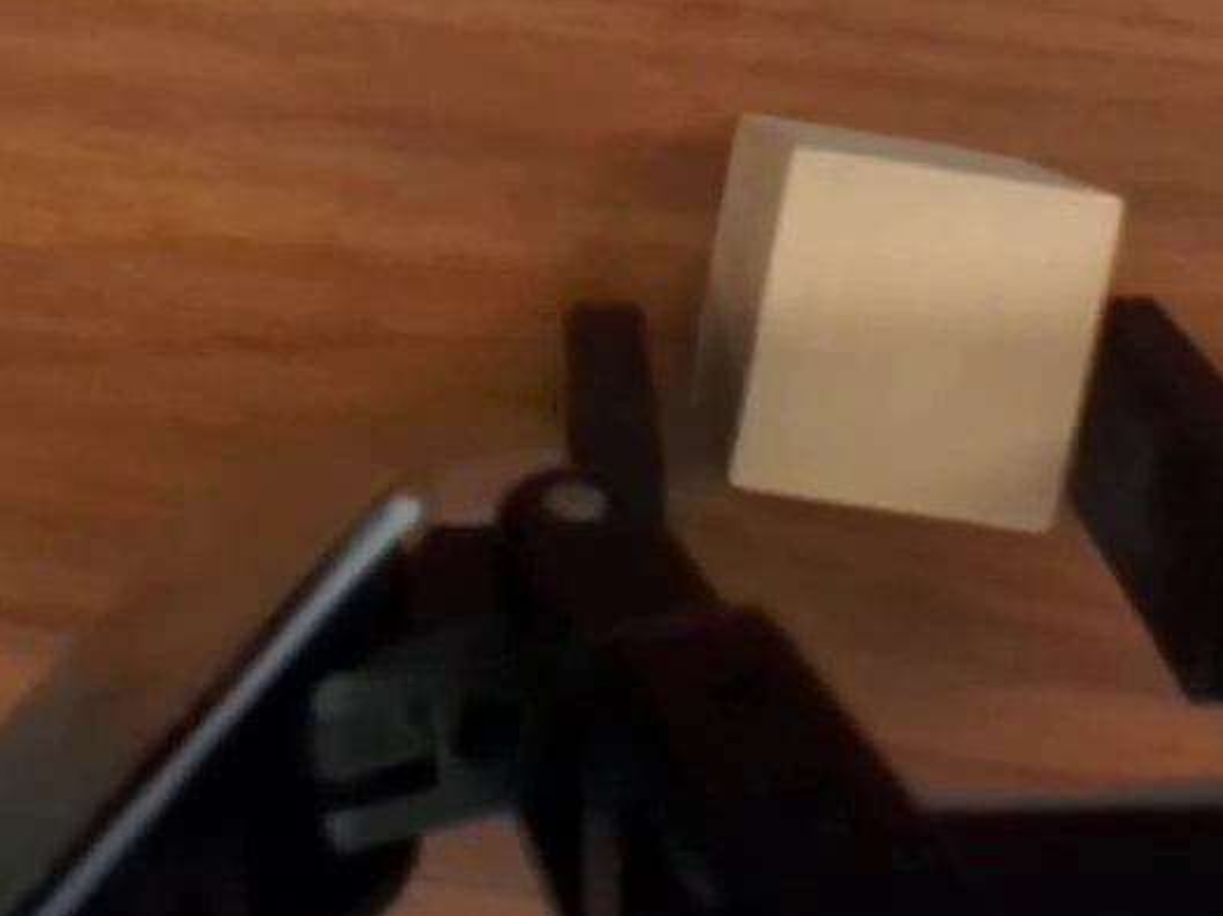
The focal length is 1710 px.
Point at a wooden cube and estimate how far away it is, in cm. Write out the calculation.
Pixel: (918, 350)
Opposite edges: (866, 509), (934, 144)
Apparent span = sqrt((934 - 866)^2 + (509 - 144)^2) = 371 px
Actual span: about 3.3 cm
Depth = focal length * actual span / apparent span = 1710 * 3.3 / 371 = 15.2 cm
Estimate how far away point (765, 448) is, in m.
0.153
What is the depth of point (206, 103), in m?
0.172
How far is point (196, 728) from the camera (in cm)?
9.8
